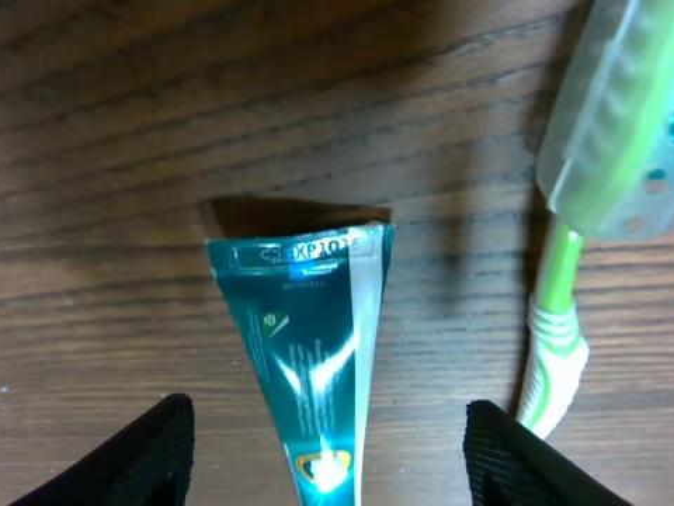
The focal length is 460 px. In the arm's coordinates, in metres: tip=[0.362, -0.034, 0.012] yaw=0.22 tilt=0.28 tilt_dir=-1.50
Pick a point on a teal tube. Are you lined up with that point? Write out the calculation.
Teal tube: at (301, 283)
Where the gripper would land: (330, 415)
Offset right in the image ≈ -0.005 m
Offset up in the image ≈ 0.031 m
Image right, in the arm's axes = (cos(yaw), sin(yaw)) = (cos(0.22), sin(0.22)) = (0.976, 0.218)
Image up, in the arm's axes = (-sin(yaw), cos(yaw)) = (-0.218, 0.976)
Move = offset right * image right + offset up * image up = -0.005 * (0.976, 0.218) + 0.031 * (-0.218, 0.976) = (-0.012, 0.029) m
Goal = tip + move = (0.362, -0.034) + (-0.012, 0.029) = (0.350, -0.005) m
Length of the move = sqrt((-0.012)^2 + 0.029^2) = 0.031 m
Lined up (within 0.02 m)? 0.031 >= 0.02, so no
